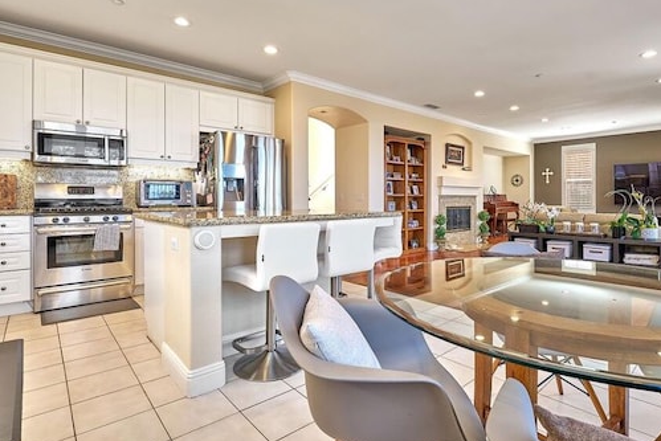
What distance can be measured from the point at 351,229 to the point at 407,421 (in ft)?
5.37

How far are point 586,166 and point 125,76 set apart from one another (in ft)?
32.2

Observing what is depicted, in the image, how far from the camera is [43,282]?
355 cm

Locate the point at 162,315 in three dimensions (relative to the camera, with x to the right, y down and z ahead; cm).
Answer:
(-108, 62, 252)

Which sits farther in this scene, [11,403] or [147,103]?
[147,103]

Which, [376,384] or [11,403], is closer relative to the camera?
[376,384]

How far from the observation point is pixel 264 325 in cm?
279

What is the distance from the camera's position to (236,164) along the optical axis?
450cm

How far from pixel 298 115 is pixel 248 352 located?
10.5ft

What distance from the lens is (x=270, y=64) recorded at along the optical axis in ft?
14.6

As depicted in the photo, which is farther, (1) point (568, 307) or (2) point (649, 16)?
(2) point (649, 16)

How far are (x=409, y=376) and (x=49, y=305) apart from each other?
386cm

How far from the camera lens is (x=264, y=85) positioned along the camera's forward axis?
5.19 meters

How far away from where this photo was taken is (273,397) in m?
2.04

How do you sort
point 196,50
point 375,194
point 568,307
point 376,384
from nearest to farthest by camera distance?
point 376,384 < point 568,307 < point 196,50 < point 375,194

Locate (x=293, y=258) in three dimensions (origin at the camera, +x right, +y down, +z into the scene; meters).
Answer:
(-0.21, 0.22, 2.21)

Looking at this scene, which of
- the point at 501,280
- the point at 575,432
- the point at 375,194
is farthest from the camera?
the point at 375,194

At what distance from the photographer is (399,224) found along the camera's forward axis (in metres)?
3.23

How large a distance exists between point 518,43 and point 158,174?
4311 mm

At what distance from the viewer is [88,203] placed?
159 inches

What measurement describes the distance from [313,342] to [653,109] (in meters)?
8.20

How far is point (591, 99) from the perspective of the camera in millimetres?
5701

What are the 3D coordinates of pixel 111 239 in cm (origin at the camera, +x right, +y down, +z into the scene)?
(-211, 18, 379)
